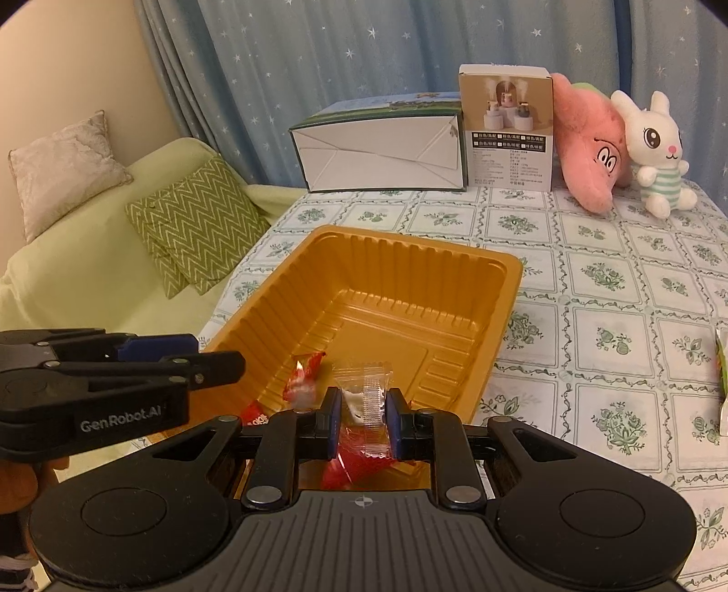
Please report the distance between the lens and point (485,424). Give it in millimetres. Somewhere near 238 mm.
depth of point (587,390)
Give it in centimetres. Its depth is about 23.1 cm.
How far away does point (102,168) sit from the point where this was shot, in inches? Roughly 32.7 in from the viewpoint.
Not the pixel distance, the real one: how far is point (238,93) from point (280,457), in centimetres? The distance is about 129.0 cm.
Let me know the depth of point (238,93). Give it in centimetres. Depth: 96.8 cm.
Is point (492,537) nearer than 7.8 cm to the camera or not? yes
